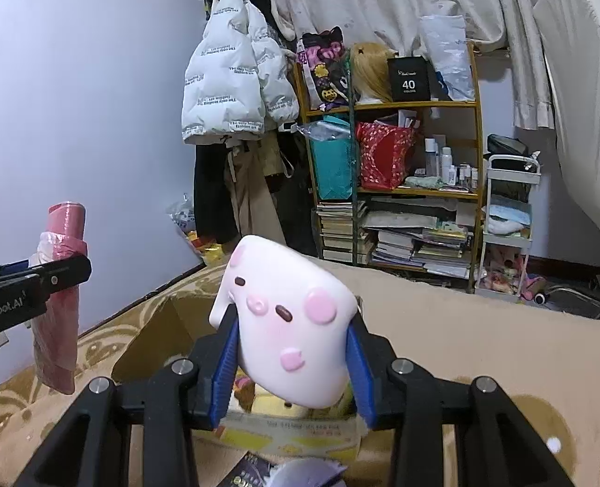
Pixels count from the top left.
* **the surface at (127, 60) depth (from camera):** 95.4 cm.
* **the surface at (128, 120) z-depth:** 104.7 cm.
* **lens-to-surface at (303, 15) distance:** 103.3 cm.
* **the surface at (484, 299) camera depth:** 41.8 cm.
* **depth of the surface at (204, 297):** 33.8 cm.
